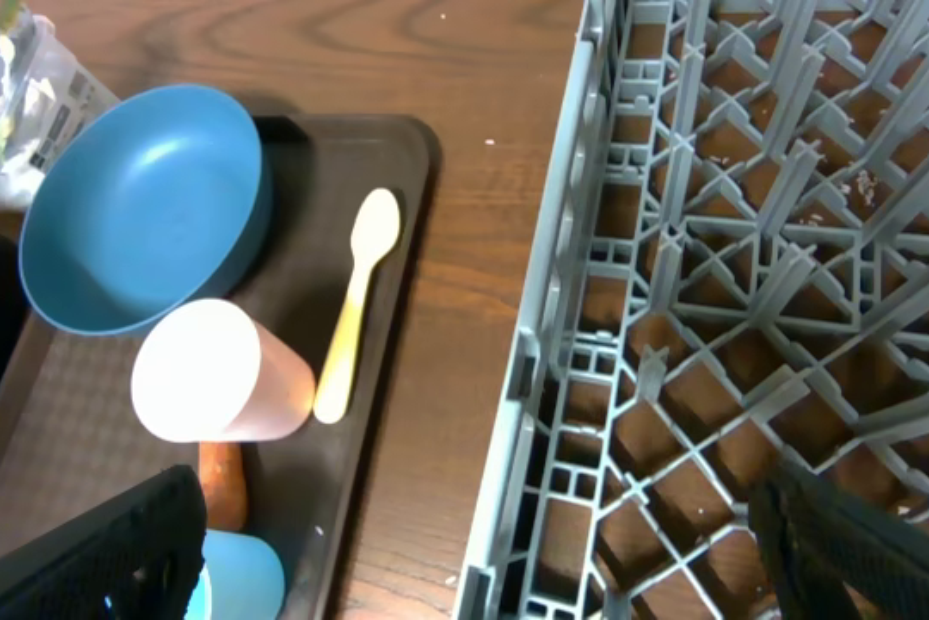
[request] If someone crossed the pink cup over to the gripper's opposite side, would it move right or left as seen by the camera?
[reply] right
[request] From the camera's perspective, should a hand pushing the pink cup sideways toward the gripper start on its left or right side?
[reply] left
